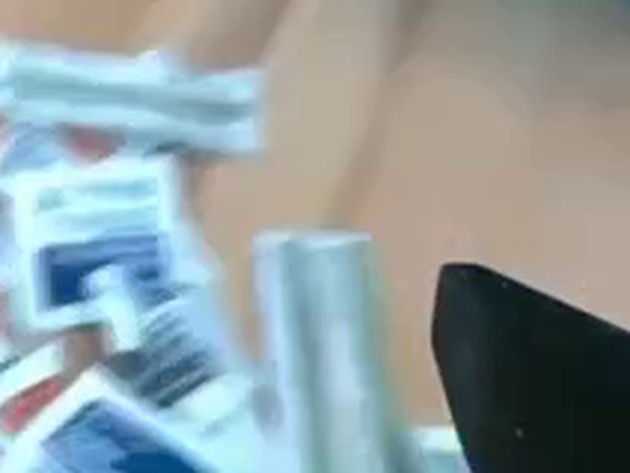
camera proximity the point at (589, 406) vs the point at (387, 179) = the point at (589, 406)
farther object (the point at (414, 298) | the point at (619, 34)) = the point at (619, 34)
the point at (138, 447) depth = 10 inches
the point at (144, 63) camera depth = 13 inches
